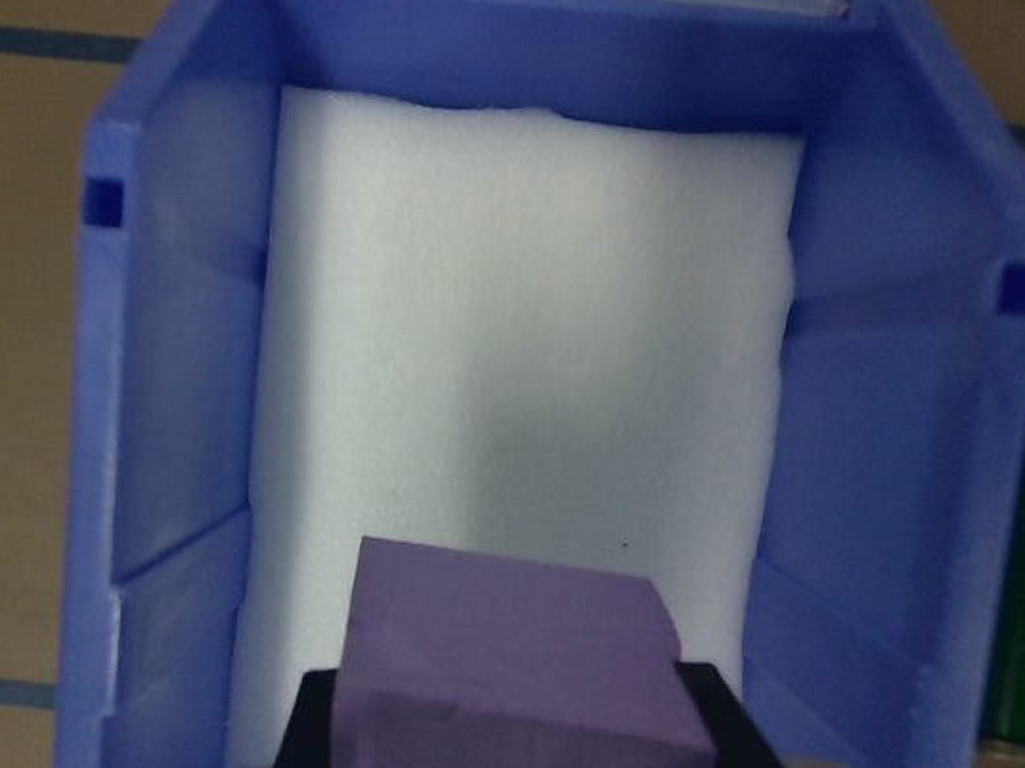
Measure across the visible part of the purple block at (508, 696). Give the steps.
Actual size ≈ 5.4 cm
Edge pixels: (335, 696), (689, 696)
Apparent size = 689 − 335 = 354 px
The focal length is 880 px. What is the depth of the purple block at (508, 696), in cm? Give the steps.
Distance from the camera = focal length × actual size / apparent size = 880 × 5.4 / 354 = 13.4 cm
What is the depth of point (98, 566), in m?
0.192
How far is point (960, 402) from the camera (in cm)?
19.1
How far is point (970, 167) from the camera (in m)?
0.195
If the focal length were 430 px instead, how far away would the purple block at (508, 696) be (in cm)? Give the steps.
Distance from the camera = focal length × actual size / apparent size = 430 × 5.4 / 354 = 6.6 cm
